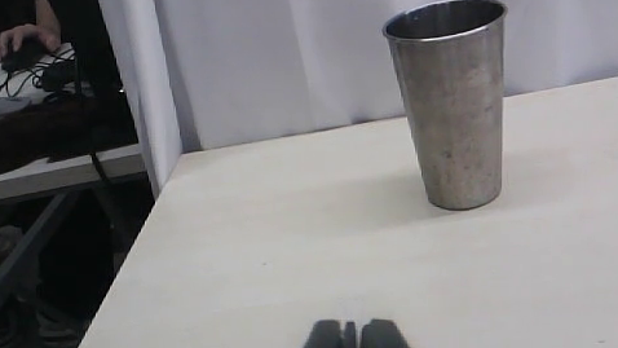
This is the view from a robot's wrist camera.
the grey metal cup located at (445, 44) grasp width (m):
0.073
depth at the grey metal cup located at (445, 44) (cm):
42.8
